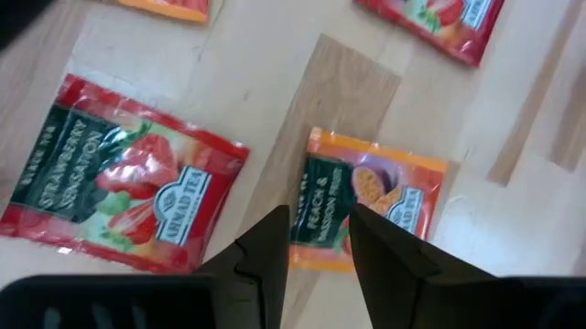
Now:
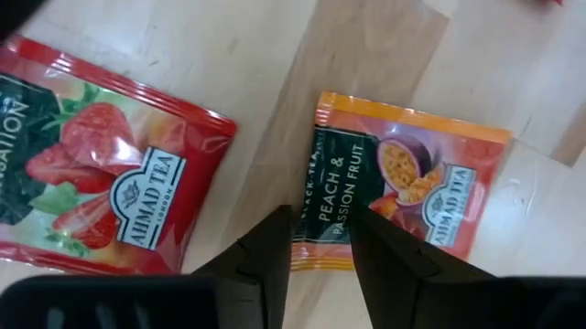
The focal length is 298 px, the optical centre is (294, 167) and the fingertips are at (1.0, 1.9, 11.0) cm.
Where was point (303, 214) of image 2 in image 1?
[296, 222]
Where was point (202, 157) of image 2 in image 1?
[223, 174]
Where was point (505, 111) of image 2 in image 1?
[449, 143]
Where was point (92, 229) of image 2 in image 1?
[138, 228]
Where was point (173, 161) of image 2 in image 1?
[202, 176]
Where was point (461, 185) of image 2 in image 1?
[414, 202]
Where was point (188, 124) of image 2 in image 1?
[214, 150]
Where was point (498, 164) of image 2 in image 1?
[441, 187]
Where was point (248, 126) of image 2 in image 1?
[257, 152]
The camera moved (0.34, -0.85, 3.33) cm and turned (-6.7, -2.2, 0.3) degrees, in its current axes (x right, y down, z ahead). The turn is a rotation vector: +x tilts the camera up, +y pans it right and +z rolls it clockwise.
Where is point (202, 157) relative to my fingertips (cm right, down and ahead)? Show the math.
Match in image 1: (223, 174)
Lens distortion: small
With the camera's turn undone = (223, 174) rotated by (6.7, 2.2, -0.3) degrees = (235, 139)
Disparity in x = 235 - 202 = 33 px
Pixels from centre = 235 - 294 = -59 px
Depth = (focal length · move right - pixels from centre · move ahead) / disparity = (298 · 0.34 - (-59) · 3.33) / 33 = (101.32 - (-196.47)) / 33 = 297.79 / 33 = 9.0 cm
Right of the camera = (x - centre x) · depth / focal length = (202 - 294) · 9.0 / 298 = -2.8 cm
Down from the camera = (y - centre y) · depth / focal length = (157 - 167) · 9.0 / 298 = -0.3 cm
From the fingertips = (right, down, depth) - fingertips = (-2.8, -0.3, 9.0) - (1.0, 1.9, 11.0) = (-3.8, -2.2, -2.0) cm
Between the fingers? no
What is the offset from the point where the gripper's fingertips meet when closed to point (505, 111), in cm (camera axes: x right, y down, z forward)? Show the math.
Match in image 1: (449, 143)
Lens distortion: small
With the camera's turn undone = (449, 143) rotated by (6.7, 2.2, -0.3) degrees = (466, 106)
Disparity in x = 466 - 505 = -39 px
Pixels from centre = 466 - 294 = 172 px
Depth = (focal length · move right - pixels from centre · move ahead) / disparity = (298 · 0.34 - 172 · 3.33) / (-39) = (101.32 - 572.76) / (-39) = -471.44 / (-39) = 12.1 cm
Right of the camera = (x - centre x) · depth / focal length = (505 - 294) · 12.1 / 298 = 8.6 cm
Down from the camera = (y - centre y) · depth / focal length = (111 - 167) · 12.1 / 298 = -2.3 cm
From the fingertips = (right, down, depth) - fingertips = (8.6, -2.3, 12.1) - (1.0, 1.9, 11.0) = (7.6, -4.2, 1.1) cm
Between the fingers? no
